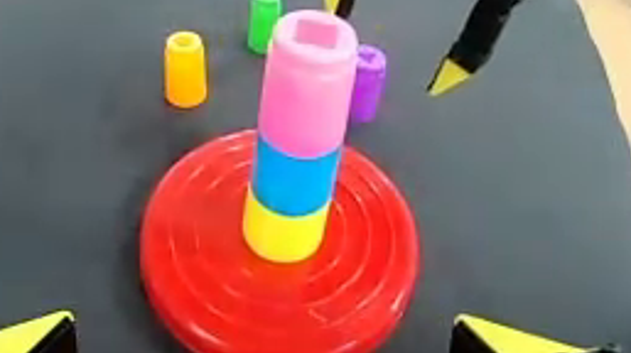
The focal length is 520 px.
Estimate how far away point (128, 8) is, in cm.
49.7
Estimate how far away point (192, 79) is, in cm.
39.1
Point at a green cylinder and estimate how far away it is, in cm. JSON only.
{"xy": [268, 1], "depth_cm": 42.4}
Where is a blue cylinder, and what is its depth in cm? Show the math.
Position in the image: (295, 185)
Edge pixels: (254, 175), (332, 184)
Span in pixels = sqrt((332 - 254)^2 + (184 - 175)^2) = 79 px
True span: about 3.8 cm
Depth = focal length * true span / span in pixels = 520 * 3.8 / 79 = 25.0 cm
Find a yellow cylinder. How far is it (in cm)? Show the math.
Position in the image: (278, 239)
Edge pixels: (244, 224), (322, 236)
Span in pixels = sqrt((322 - 244)^2 + (236 - 224)^2) = 79 px
True span: about 4.3 cm
Depth = focal length * true span / span in pixels = 520 * 4.3 / 79 = 28.3 cm
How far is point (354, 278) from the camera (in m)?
0.284
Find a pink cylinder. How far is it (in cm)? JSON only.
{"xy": [313, 62], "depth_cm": 19.9}
